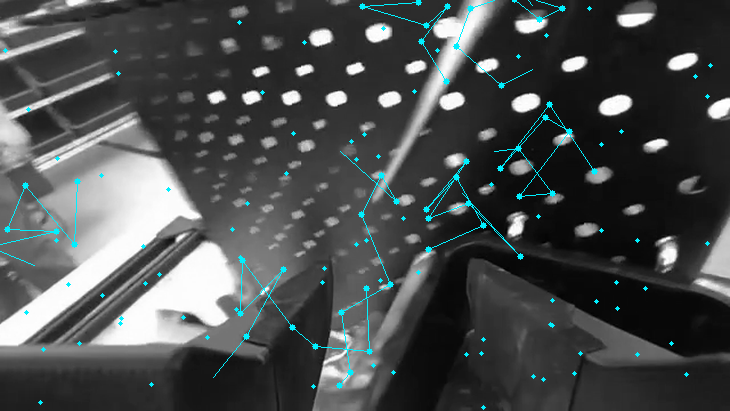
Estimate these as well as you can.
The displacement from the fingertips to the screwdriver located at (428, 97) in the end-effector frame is 0.01 metres right, 0.05 metres up and 0.04 metres forward.
